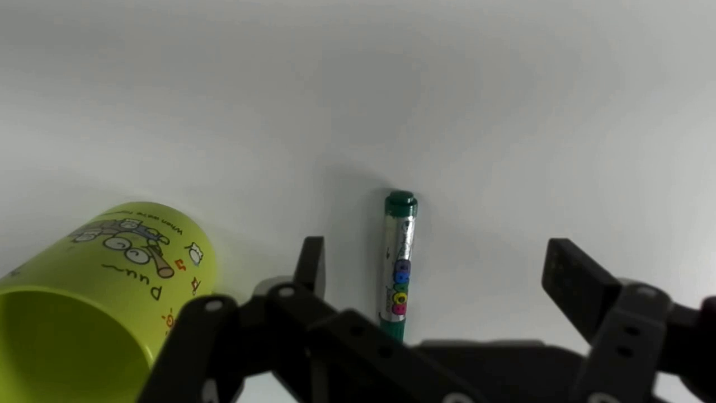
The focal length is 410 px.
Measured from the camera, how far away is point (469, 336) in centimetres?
30.1

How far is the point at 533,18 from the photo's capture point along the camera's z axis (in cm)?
22.3

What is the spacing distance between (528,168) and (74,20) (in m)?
0.267

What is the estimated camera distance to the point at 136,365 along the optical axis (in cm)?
23.1

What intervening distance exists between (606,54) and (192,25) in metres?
0.229

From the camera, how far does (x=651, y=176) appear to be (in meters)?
0.260

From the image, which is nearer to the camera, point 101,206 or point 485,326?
point 101,206

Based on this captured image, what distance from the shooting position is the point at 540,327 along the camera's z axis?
300mm

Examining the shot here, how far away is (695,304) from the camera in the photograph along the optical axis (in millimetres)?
296

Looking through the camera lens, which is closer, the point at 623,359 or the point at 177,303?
the point at 623,359

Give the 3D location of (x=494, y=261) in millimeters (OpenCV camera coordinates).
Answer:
(91, 39, 278)

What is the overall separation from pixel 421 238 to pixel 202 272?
0.448 feet

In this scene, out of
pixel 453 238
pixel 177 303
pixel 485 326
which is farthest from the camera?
pixel 485 326

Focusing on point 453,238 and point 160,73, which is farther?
point 453,238

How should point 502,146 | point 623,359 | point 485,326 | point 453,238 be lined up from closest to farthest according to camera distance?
point 623,359 → point 502,146 → point 453,238 → point 485,326

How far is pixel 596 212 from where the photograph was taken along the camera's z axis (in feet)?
0.877

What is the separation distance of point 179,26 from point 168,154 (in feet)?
0.235

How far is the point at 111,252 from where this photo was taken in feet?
0.635

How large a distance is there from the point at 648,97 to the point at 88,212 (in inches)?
13.55

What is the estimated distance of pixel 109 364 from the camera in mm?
233

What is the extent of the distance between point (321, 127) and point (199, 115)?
0.070 meters

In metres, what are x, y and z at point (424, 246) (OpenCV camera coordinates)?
(0.043, 0.029, 0.272)

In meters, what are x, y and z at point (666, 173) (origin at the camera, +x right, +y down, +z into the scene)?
(0.194, -0.019, 0.259)
